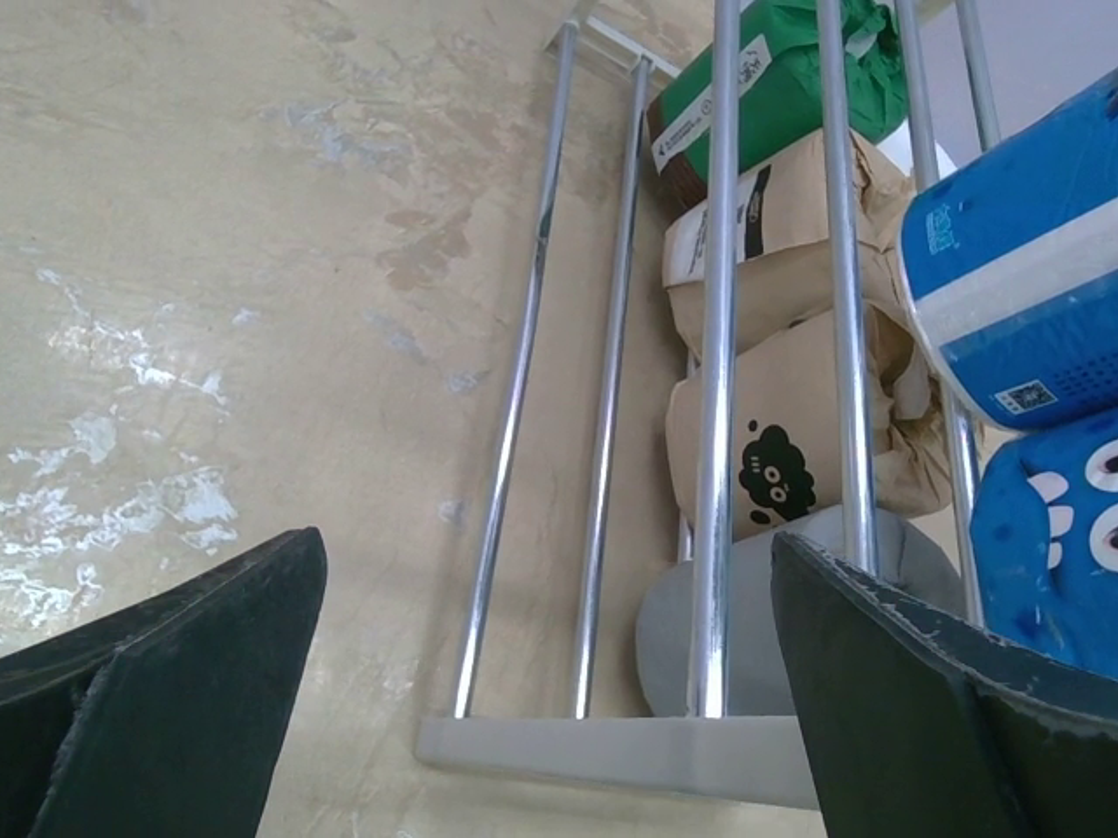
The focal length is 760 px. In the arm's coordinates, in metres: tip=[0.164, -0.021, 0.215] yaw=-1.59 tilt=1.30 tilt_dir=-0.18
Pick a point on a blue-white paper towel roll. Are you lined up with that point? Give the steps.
Blue-white paper towel roll: pixel (1104, 252)
Spot straight below the gripper: (311, 653)
Gap right in the picture ≈ 0.159 m
Gap up in the picture ≈ 0.099 m
Picture right, in the arm's axes = (cos(yaw), sin(yaw)) = (cos(-1.59), sin(-1.59)) = (-0.019, -1.000)
Picture up, in the arm's axes = (-sin(yaw), cos(yaw)) = (1.000, -0.019)
Move = gap right × picture right + gap up × picture up = 0.159 × (-0.019, -1.000) + 0.099 × (1.000, -0.019) = (0.096, -0.161) m
New position = tip + move = (0.164, -0.021) + (0.096, -0.161) = (0.260, -0.182) m
Length of the move = √(0.096² + (-0.161)²) = 0.187 m
Lined up (within 0.02 m)? 0.187 ≥ 0.02, so no
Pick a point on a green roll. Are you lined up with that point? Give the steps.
Green roll: pixel (781, 34)
Spot straight below the gripper: (311, 653)
Gap right in the picture ≈ 0.161 m
Gap up in the picture ≈ 0.305 m
Picture right, in the arm's axes = (cos(yaw), sin(yaw)) = (cos(-1.59), sin(-1.59)) = (-0.019, -1.000)
Picture up, in the arm's axes = (-sin(yaw), cos(yaw)) = (1.000, -0.019)
Move = gap right × picture right + gap up × picture up = 0.161 × (-0.019, -1.000) + 0.305 × (1.000, -0.019) = (0.302, -0.167) m
New position = tip + move = (0.164, -0.021) + (0.302, -0.167) = (0.466, -0.188) m
Length of the move = √(0.302² + (-0.167)²) = 0.345 m
Lined up (within 0.02 m)? 0.345 ≥ 0.02, so no
